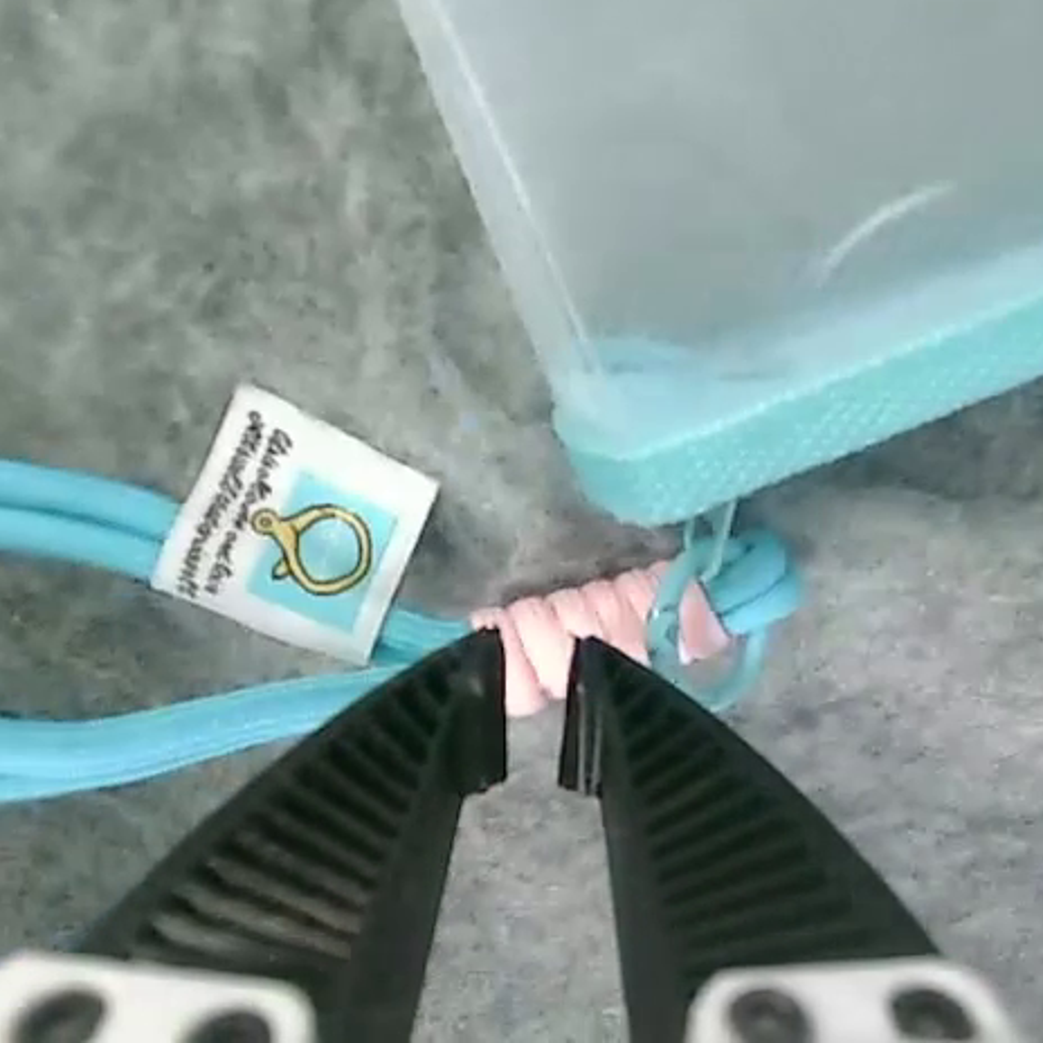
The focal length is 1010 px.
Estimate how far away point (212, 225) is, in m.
0.133
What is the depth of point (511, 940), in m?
0.188
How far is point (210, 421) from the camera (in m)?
0.145
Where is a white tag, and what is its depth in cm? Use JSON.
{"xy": [300, 524], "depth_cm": 14.7}
